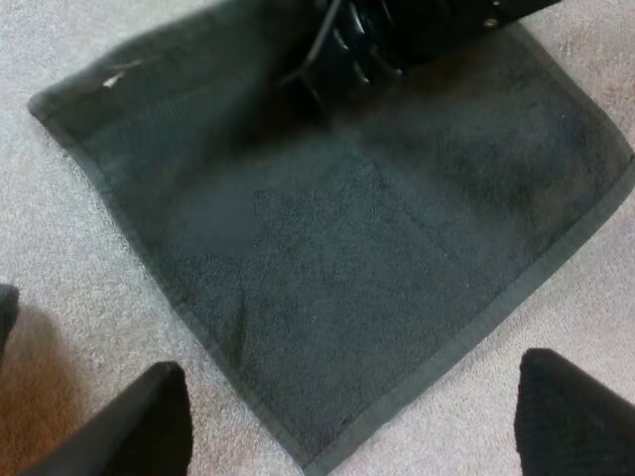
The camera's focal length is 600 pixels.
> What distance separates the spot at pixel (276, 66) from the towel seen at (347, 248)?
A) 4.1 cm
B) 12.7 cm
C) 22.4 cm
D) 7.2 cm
B
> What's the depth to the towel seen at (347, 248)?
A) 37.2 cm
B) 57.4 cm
A
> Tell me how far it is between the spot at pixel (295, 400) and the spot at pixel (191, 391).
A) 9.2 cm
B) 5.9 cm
B
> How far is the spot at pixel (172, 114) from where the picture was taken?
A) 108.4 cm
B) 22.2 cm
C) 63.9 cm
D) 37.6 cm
D
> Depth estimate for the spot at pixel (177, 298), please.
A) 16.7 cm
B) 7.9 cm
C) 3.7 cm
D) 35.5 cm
D
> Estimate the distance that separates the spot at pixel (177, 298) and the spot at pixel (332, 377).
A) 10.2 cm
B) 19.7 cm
A
